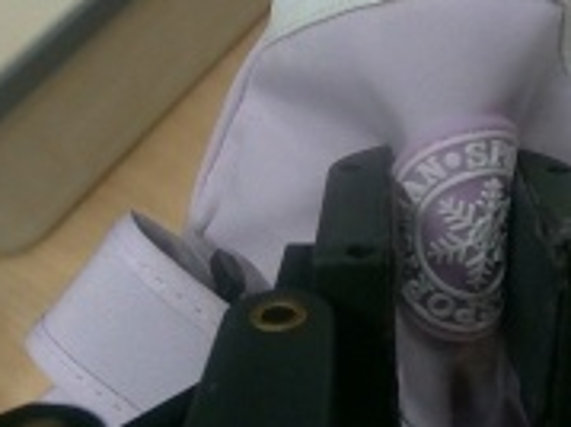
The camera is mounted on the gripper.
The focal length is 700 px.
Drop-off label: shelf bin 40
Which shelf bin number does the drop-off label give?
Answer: The label gives shelf bin 40.
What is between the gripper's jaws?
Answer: Pale lilac fabric with a round emblem.
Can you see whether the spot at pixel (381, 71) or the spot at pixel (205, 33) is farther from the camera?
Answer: spot at pixel (205, 33)
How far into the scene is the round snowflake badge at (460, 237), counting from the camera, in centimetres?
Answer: 9.0
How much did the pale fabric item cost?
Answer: The photo can't show what the fabric item cost.
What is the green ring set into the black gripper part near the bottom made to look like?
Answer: It's brass-coloured, not green.
